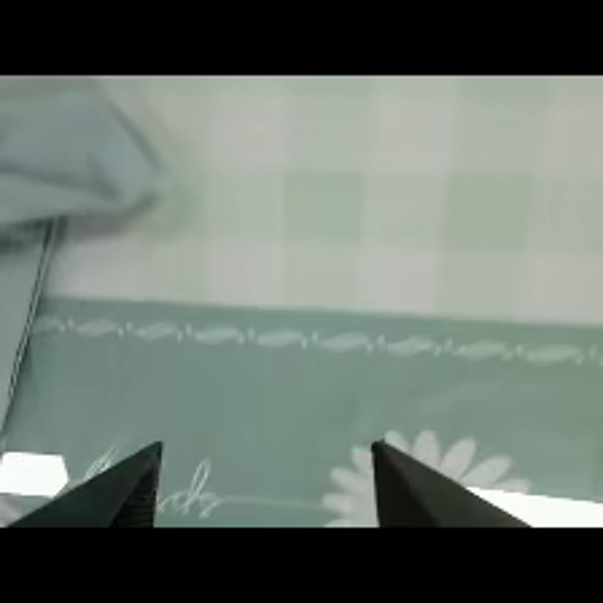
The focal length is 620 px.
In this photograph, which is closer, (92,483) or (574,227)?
(92,483)

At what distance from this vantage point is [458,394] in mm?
346

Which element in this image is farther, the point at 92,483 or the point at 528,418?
the point at 528,418

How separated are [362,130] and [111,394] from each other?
0.696ft

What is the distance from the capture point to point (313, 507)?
382mm

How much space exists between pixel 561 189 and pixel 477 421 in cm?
13.1

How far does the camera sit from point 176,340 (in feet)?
1.194

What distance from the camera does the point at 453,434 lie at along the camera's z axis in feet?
1.159

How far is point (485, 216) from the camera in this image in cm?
32.3

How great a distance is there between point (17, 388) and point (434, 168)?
281 mm

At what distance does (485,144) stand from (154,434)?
252 mm

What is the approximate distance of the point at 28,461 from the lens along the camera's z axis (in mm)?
407

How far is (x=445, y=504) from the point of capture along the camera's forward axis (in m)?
0.145

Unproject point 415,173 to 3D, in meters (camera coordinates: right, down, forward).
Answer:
(0.081, -0.085, 0.323)

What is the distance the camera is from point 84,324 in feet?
1.211

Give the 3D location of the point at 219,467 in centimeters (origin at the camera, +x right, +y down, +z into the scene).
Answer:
(-2.6, 8.2, 38.4)

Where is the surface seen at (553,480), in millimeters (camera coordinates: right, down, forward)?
(166, 83, 352)

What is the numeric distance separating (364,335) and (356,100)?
12.4 centimetres

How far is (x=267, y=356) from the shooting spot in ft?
1.175

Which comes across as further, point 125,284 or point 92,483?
point 125,284

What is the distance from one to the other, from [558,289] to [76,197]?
0.267 meters
